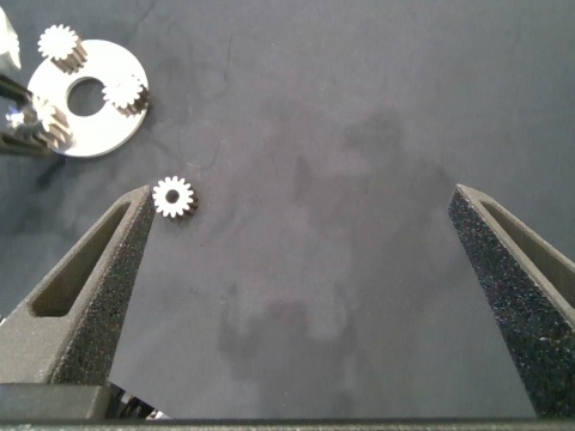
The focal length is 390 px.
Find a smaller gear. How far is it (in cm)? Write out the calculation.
Pixel: (174, 196)
Edges: (170, 178), (179, 217)
Size in the image = √((179 - 170)² + (217 - 178)²) = 40 px
Real size ≈ 4.2 cm
Depth = focal length · real size / size in the image = 390 · 4.2 / 40 = 41.0 cm
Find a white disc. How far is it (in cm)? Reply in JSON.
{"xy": [102, 131], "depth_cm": 42.7}
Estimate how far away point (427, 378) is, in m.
0.374
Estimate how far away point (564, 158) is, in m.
0.406
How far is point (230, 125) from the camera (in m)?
0.429
